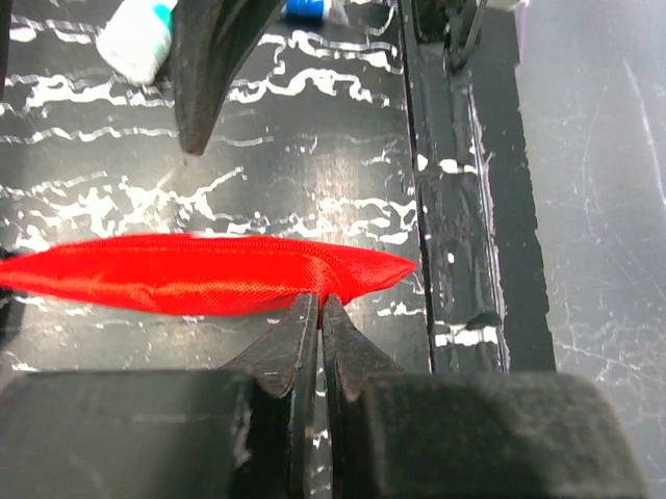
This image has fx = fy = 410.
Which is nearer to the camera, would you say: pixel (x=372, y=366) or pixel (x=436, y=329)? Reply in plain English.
In the comparison between pixel (x=372, y=366) and pixel (x=436, y=329), the closer to the camera is pixel (x=372, y=366).

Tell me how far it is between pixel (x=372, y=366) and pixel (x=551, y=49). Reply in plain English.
In the real scene, pixel (x=372, y=366) and pixel (x=551, y=49) are separated by 49.2 centimeters, point to point.

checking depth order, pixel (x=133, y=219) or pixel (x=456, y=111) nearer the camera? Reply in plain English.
From the camera's viewpoint, the closer of pixel (x=133, y=219) and pixel (x=456, y=111) is pixel (x=133, y=219).

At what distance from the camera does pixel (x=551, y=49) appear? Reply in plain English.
The distance from the camera to pixel (x=551, y=49) comes out to 43.9 centimeters.

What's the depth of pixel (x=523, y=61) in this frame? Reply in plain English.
In this image, the depth of pixel (x=523, y=61) is roughly 42.8 centimeters.

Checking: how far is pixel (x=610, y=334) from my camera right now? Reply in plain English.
From where the picture was taken, pixel (x=610, y=334) is about 39.4 centimeters away.

